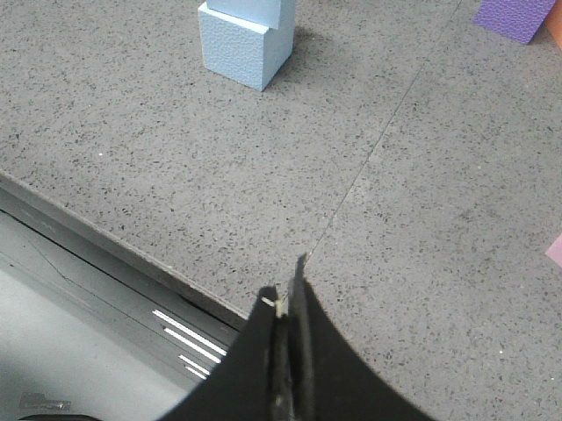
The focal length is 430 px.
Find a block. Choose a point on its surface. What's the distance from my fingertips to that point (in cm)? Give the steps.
Where the fingertips would meet: pixel (289, 318), depth ≈ 11.7 cm
Block: pixel (247, 52), depth ≈ 35.2 cm
Forward = object depth − fingertip depth = 35.2 − 11.7 = 23.5 cm
Right of the fingertips ≈ -2.8 cm
Down from the fingertips ≈ -15.2 cm
Total distance = √(forward² + right² + down²) = √(23.5² + (-2.8)² + (-15.2)²) = 28.1 cm
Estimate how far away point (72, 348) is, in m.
0.969
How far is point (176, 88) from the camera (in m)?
0.375
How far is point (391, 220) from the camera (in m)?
0.319
